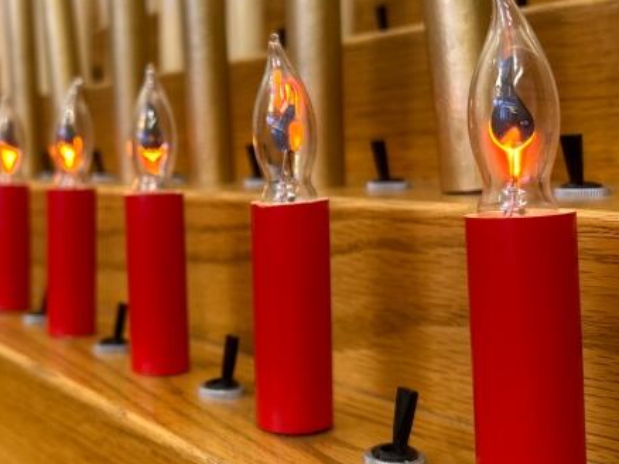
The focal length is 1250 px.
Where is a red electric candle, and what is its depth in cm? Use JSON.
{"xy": [290, 261], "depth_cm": 45.5}
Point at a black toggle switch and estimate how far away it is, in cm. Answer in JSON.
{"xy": [399, 443], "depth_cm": 44.4}
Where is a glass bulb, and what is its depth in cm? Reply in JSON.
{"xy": [512, 115], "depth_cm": 40.1}
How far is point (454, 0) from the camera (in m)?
0.534
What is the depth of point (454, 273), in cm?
47.7
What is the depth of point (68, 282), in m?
0.634
